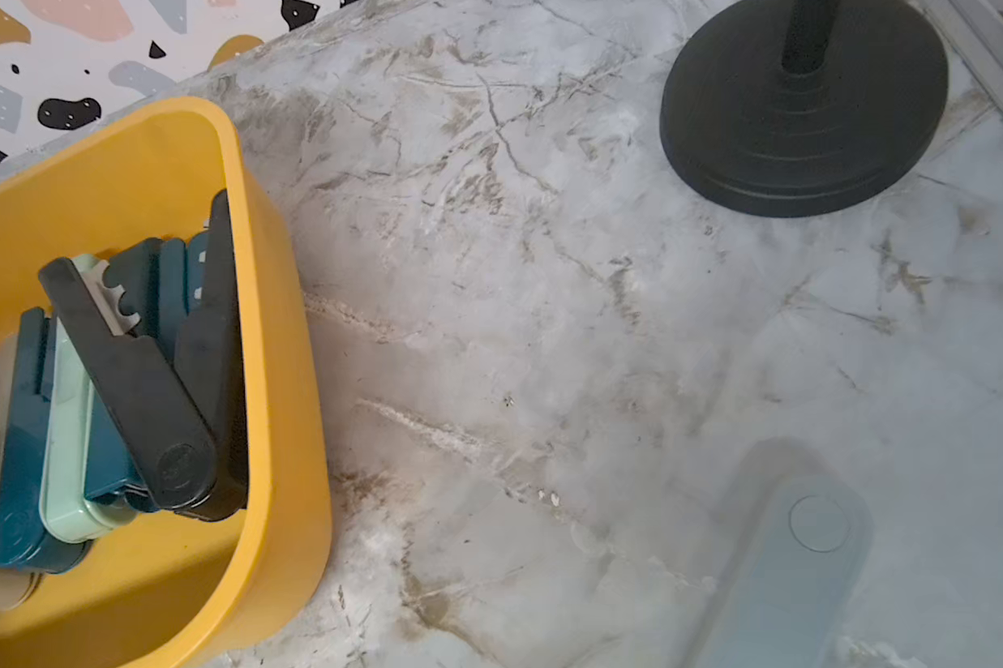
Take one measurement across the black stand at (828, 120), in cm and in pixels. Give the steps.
True size ≈ 11.3 cm
Edge pixels: (728, 7), (889, 188)
Size in the image = √((889 - 728)² + (188 - 7)²) = 242 px
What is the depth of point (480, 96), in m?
0.31
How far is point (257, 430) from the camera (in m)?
0.18
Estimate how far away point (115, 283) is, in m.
0.29
